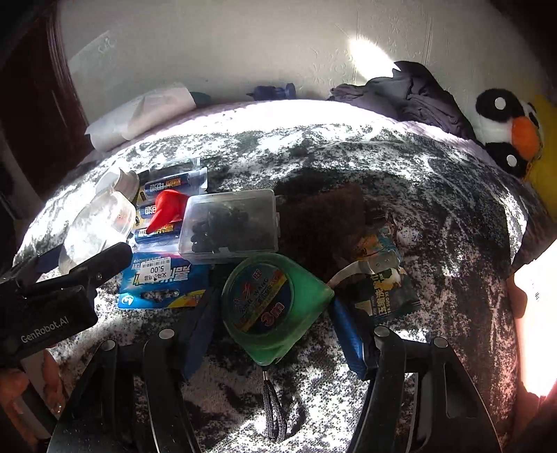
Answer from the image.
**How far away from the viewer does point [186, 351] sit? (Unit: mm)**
64mm

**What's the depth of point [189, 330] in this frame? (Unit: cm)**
7.4cm

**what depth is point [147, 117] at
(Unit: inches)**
12.1in

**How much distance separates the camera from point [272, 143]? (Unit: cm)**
24.7cm

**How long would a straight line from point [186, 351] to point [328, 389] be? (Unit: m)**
0.090m

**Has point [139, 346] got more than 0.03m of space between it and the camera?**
Yes

